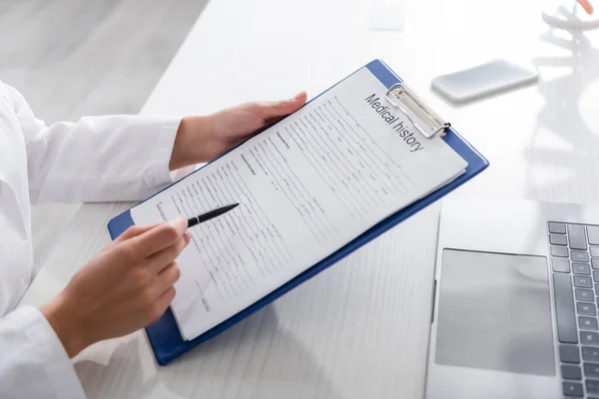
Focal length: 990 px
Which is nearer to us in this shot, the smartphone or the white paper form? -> The white paper form.
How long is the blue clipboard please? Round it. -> 32 centimeters.
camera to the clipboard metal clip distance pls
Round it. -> 88 centimeters.
